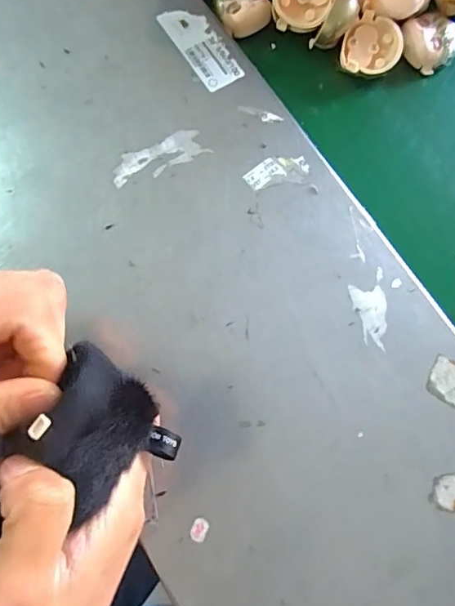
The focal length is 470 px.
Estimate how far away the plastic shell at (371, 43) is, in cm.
38.5
